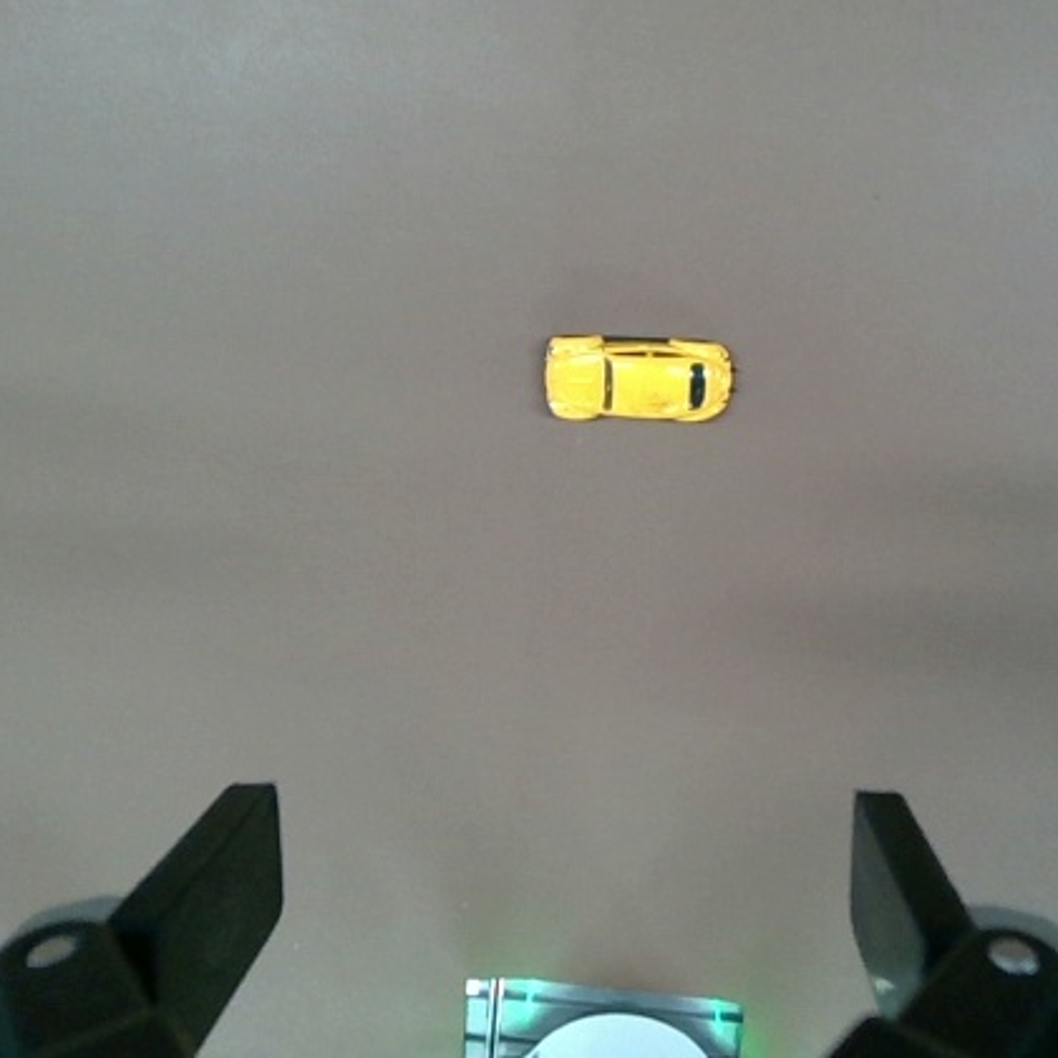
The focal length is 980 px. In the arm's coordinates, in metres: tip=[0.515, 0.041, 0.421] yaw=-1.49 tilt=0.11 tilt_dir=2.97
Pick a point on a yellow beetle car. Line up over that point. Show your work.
Yellow beetle car: at (595, 376)
Where the gripper would land: (631, 407)
Offset right in the picture: about -0.020 m
Offset up in the picture: about 0.017 m
Picture right, in the arm's axes = (cos(yaw), sin(yaw)) = (cos(-1.49), sin(-1.49)) = (0.081, -0.997)
Picture up, in the arm's axes = (-sin(yaw), cos(yaw)) = (0.997, 0.081)
Move = offset right * picture right + offset up * picture up = -0.020 * (0.081, -0.997) + 0.017 * (0.997, 0.081) = (0.015, 0.021) m
New position = tip + move = (0.515, 0.041) + (0.015, 0.021) = (0.530, 0.062) m
Distance to move = sqrt(0.015^2 + 0.021^2) = 0.026 m
Already lined up (within 0.02 m)? 0.026 >= 0.02, so no
